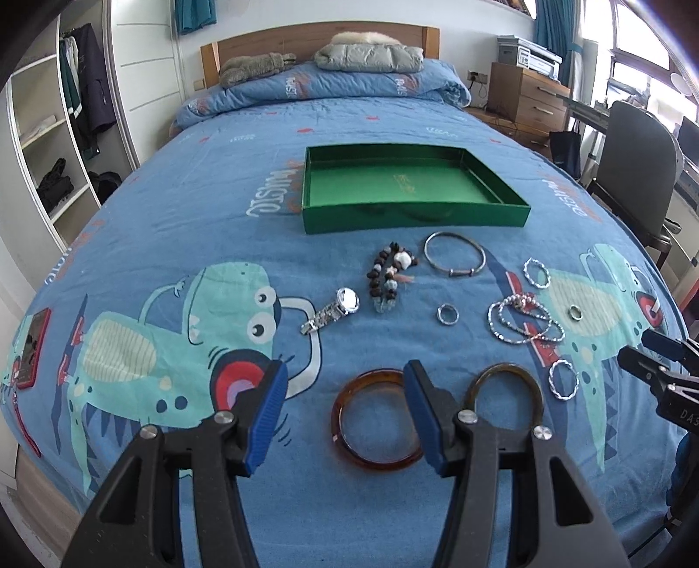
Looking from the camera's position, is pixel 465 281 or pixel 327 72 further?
pixel 327 72

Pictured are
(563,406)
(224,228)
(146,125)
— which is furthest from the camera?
(146,125)

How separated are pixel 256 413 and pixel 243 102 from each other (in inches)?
57.00

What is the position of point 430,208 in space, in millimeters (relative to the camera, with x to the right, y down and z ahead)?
(95, -97, 281)

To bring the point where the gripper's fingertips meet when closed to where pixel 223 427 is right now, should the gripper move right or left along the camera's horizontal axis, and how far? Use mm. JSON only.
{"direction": "left", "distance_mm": 38}

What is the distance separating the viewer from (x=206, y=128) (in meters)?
0.837

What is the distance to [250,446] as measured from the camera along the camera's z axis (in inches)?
2.65

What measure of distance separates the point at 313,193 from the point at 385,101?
38.77 inches

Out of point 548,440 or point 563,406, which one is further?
point 563,406

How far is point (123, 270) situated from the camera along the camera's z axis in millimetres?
288

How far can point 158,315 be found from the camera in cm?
23.7

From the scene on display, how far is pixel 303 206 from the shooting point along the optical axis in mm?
271

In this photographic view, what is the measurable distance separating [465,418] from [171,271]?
33.0 cm

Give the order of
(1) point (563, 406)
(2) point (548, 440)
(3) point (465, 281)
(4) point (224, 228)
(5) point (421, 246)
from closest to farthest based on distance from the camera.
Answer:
(2) point (548, 440) → (1) point (563, 406) → (3) point (465, 281) → (5) point (421, 246) → (4) point (224, 228)

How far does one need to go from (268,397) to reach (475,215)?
0.306 metres

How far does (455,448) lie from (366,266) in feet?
0.698

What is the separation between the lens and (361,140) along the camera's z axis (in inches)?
21.03

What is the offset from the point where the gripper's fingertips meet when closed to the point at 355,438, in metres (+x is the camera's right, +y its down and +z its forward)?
(0.007, 0.066, 0.038)

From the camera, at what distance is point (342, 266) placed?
26.7cm

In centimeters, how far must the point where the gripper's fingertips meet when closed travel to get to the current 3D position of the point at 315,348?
8.9

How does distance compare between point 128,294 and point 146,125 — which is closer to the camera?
point 128,294

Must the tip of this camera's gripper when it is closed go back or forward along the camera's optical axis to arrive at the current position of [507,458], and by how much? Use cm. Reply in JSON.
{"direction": "back", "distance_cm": 7.0}

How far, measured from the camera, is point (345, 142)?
1.725ft

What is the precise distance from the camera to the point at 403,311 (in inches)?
9.21

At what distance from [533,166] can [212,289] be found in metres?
0.731

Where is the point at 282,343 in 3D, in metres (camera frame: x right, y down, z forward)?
(-0.053, 0.041, 0.218)

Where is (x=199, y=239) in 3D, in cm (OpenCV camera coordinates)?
(-19.1, -7.2, 30.9)
